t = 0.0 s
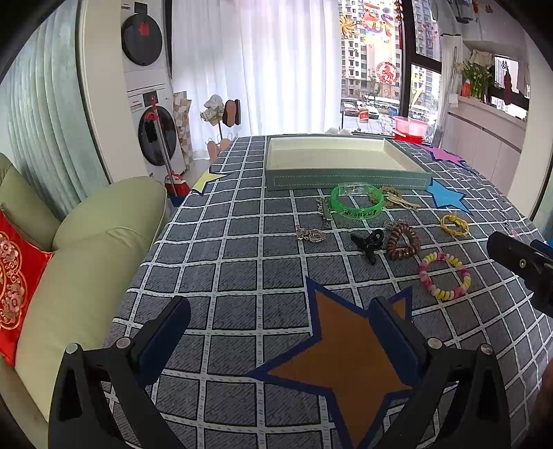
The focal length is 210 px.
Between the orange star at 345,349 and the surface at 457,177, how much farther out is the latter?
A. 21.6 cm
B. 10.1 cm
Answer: A.
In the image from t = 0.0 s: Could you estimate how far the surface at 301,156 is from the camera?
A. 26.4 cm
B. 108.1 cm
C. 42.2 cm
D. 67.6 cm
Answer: C.
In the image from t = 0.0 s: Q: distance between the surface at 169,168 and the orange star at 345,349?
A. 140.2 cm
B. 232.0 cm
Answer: A.
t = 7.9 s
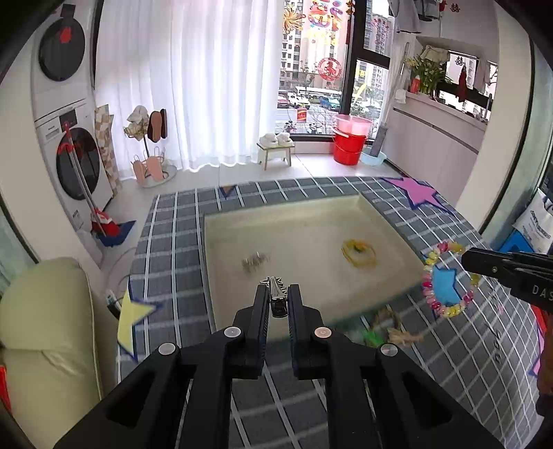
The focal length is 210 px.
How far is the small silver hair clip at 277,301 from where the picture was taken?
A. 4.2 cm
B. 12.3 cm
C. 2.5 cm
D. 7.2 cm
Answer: B.
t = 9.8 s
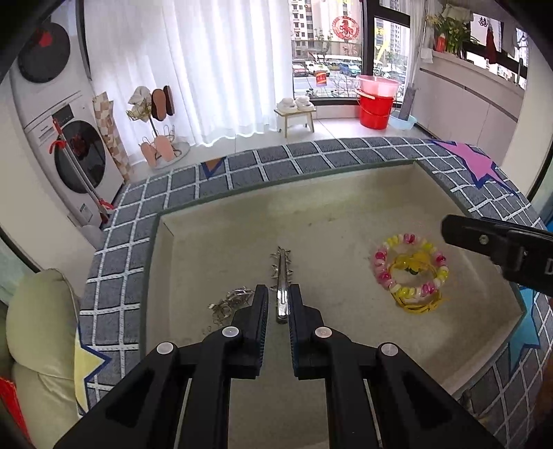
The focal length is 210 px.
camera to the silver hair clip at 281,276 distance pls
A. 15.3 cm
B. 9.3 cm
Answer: A.
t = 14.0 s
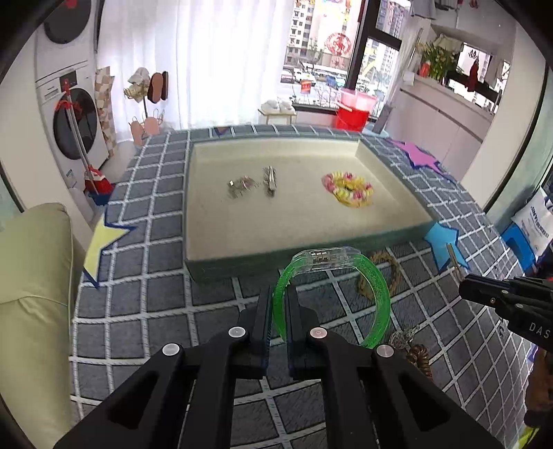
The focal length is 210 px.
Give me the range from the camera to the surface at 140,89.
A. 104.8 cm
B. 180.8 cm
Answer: A.
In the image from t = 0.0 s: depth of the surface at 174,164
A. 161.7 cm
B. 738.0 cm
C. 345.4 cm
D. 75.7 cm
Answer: A.
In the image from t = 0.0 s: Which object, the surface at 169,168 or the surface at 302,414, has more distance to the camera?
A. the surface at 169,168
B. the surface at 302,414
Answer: A.
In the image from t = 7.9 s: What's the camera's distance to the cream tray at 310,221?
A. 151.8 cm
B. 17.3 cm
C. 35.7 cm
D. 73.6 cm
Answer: C.
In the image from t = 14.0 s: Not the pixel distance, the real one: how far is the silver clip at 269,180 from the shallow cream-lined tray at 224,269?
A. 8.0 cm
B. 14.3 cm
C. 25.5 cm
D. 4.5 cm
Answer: B.
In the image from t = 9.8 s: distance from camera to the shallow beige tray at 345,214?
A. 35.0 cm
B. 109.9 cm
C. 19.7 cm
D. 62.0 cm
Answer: C.
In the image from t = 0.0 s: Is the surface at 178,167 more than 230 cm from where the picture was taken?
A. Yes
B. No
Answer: B.
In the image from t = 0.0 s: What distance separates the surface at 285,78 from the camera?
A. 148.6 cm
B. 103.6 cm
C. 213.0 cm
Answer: A.
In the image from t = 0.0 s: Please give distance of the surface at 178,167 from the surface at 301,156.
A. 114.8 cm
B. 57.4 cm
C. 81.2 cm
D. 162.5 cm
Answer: D.
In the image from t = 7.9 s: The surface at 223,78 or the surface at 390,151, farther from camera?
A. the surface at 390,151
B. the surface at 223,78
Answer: A.
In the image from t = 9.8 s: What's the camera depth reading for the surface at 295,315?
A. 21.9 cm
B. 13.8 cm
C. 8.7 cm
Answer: C.
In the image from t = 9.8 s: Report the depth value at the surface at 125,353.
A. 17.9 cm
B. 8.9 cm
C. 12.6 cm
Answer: C.
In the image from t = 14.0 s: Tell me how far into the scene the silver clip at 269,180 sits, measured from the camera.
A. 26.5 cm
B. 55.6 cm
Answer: A.
